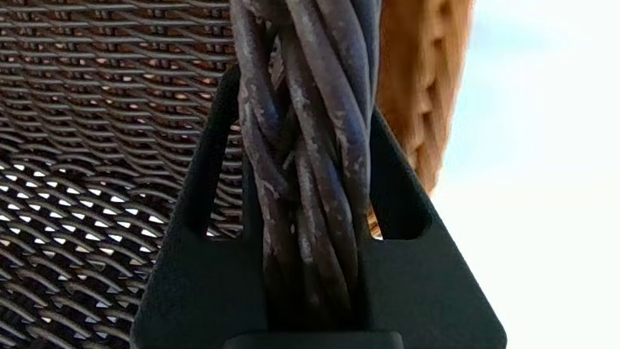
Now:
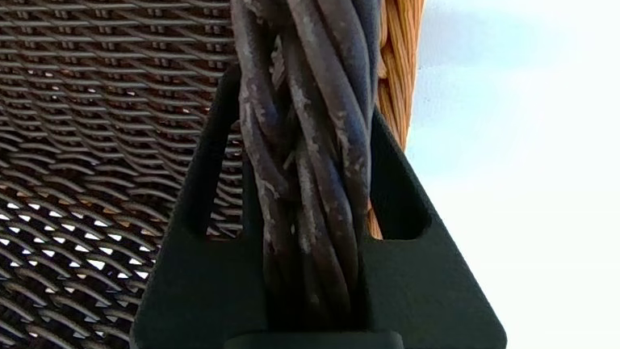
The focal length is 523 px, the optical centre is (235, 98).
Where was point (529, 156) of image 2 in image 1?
[549, 148]
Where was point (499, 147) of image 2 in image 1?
[520, 138]
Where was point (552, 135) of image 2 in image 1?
[572, 128]
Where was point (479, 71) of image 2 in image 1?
[504, 63]
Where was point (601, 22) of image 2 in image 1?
out of view
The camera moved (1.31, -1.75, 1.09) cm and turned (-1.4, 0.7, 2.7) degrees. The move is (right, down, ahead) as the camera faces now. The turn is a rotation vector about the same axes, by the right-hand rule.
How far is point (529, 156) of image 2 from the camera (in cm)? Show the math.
Match in image 1: (549, 148)
Lens distortion: small
Corrected for the turn = (549, 148) rotated by (1.4, -0.7, -2.7) degrees = (542, 120)
Disparity in y = 120 - 156 = -36 px
Pixels from centre = 120 - 98 = 22 px
Depth = (focal length * move down - pixels from centre * move ahead) / disparity = (523 * (-1.75) - 22 * 1.09) / (-36) = (-915.25 - 23.98) / (-36) = -939.23 / (-36) = 26.1 cm
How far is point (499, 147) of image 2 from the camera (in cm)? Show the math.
Match in image 1: (520, 138)
Lens distortion: small
Corrected for the turn = (520, 138) rotated by (1.4, -0.7, -2.7) degrees = (513, 112)
Disparity in y = 112 - 147 = -35 px
Pixels from centre = 112 - 98 = 14 px
Depth = (focal length * move down - pixels from centre * move ahead) / disparity = (523 * (-1.75) - 14 * 1.09) / (-35) = (-915.25 - 15.26) / (-35) = -930.51 / (-35) = 26.6 cm
